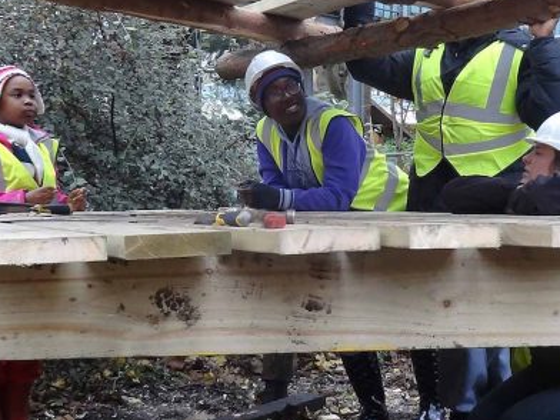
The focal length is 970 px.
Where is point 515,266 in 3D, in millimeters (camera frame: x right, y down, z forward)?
(598, 144, 2458)

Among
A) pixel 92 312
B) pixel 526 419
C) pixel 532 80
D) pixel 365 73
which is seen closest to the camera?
pixel 92 312

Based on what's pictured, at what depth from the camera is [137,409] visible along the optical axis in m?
5.44

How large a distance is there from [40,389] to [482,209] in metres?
3.06

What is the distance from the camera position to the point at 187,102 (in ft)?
21.9

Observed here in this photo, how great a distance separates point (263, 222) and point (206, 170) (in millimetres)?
4039

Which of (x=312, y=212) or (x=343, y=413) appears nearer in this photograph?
(x=312, y=212)

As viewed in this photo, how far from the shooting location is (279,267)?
2.38m

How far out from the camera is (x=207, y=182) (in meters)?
6.54

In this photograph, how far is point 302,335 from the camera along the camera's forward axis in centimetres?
240

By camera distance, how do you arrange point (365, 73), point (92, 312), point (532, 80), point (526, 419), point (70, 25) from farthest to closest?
point (70, 25) > point (365, 73) > point (532, 80) > point (526, 419) > point (92, 312)

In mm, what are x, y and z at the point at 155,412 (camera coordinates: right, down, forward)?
(-684, 1108, 5387)

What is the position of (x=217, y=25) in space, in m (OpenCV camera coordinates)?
(-0.32, -0.96, 5.06)

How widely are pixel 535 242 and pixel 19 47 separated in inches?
175

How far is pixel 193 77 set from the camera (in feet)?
22.4

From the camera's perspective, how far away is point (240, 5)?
5.17 metres

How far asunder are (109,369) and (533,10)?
3.21m

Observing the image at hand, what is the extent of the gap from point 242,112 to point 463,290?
16.1 ft

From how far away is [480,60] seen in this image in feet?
14.8

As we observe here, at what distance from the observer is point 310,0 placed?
4869 millimetres

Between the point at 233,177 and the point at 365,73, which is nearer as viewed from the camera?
the point at 365,73

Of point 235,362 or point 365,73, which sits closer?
point 365,73

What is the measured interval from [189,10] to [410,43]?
1126 millimetres
